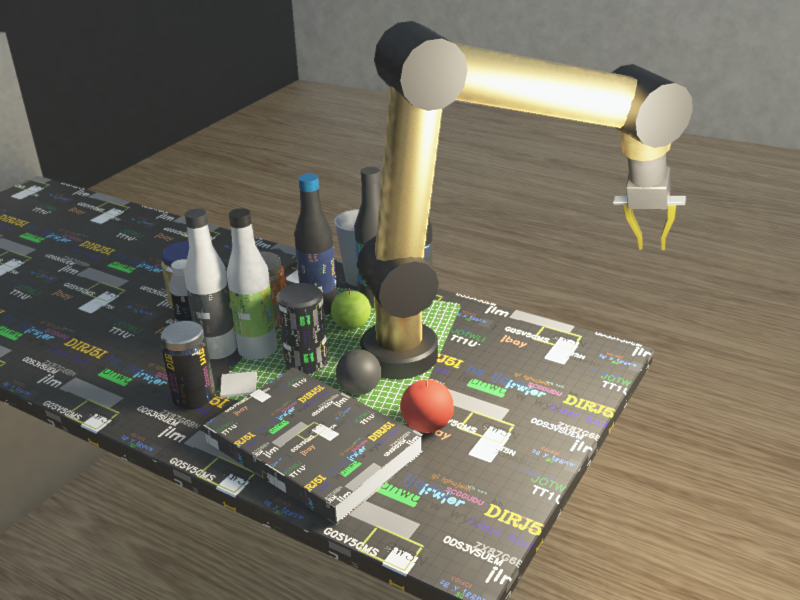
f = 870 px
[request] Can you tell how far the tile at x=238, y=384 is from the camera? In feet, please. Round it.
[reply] 4 ft
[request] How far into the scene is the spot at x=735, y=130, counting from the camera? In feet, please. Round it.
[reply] 14 ft
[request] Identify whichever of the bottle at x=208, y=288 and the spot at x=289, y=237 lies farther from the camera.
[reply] The spot at x=289, y=237
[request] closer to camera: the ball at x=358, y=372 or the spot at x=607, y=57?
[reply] The ball at x=358, y=372
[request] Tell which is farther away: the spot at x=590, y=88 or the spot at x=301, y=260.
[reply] The spot at x=301, y=260
